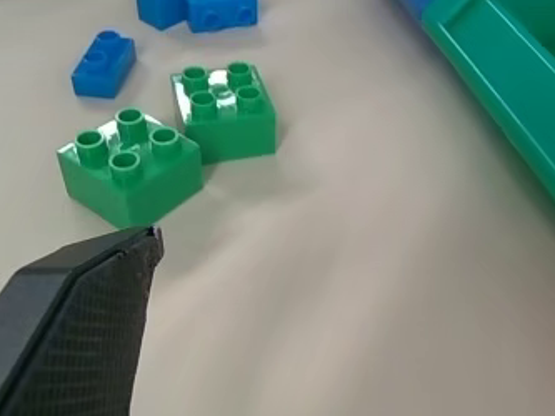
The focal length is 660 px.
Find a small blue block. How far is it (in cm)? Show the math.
Pixel: (107, 64)
Edges: (83, 54), (125, 79)
Size in the image = √((125 − 83)² + (79 − 54)²) = 49 px
Real size ≈ 1.8 cm
Depth = focal length × real size / size in the image = 660 × 1.8 / 49 = 24.2 cm
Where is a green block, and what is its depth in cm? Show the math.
Pixel: (129, 168)
Edges: (81, 202), (179, 134)
Size in the image = √((179 − 81)² + (202 − 134)²) = 119 px
Real size ≈ 3.8 cm
Depth = focal length × real size / size in the image = 660 × 3.8 / 119 = 21.1 cm
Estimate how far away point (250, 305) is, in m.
0.189
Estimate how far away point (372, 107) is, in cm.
26.3
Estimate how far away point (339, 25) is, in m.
0.311
